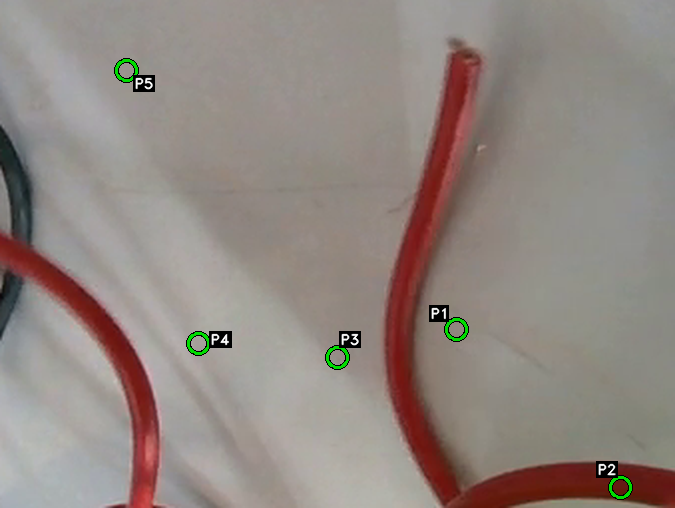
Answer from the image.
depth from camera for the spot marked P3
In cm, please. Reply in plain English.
The camera sees the spot marked P3 at a depth of 10.2 centimeters.

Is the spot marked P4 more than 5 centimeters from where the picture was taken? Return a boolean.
True

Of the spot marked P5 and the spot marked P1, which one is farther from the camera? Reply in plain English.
Of the spot marked P1 and the spot marked P5, the one farther from the camera is the spot marked P5.

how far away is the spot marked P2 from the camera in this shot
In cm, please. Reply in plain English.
The camera is separated from the spot marked P2 by 7.3 centimeters.

